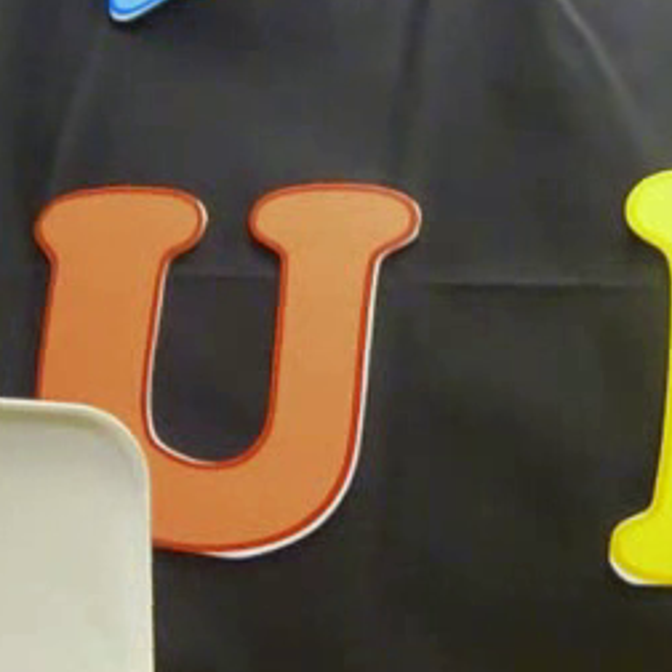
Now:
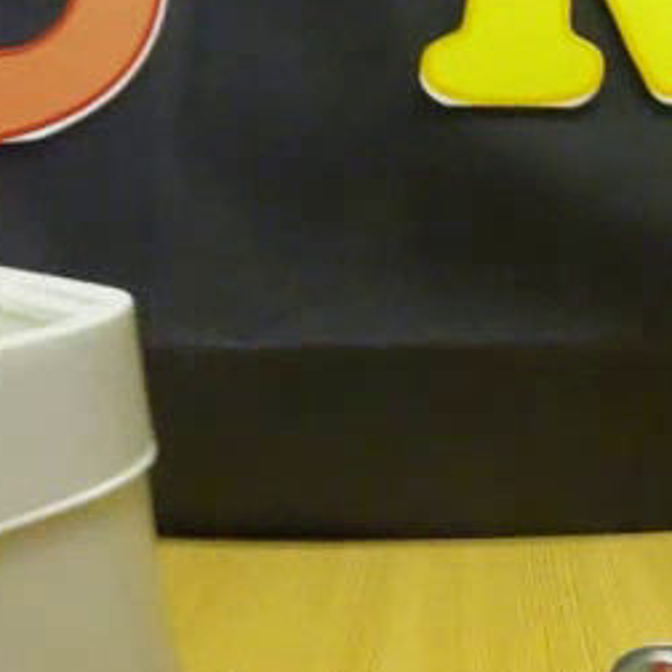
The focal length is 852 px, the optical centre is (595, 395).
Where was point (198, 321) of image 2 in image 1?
out of view
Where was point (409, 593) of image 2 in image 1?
out of view
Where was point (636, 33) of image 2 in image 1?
out of view
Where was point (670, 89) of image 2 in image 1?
out of view
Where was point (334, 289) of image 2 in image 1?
out of view
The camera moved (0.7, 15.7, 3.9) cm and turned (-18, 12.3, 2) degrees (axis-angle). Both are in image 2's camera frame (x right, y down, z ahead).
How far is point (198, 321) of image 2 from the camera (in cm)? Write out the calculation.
Same point in image 1: out of view, so can't triangulate
Estimated depth ≈ 50.0 cm
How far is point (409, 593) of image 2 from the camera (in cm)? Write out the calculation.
Same point in image 1: out of view, so can't triangulate
Estimated depth ≈ 55.4 cm
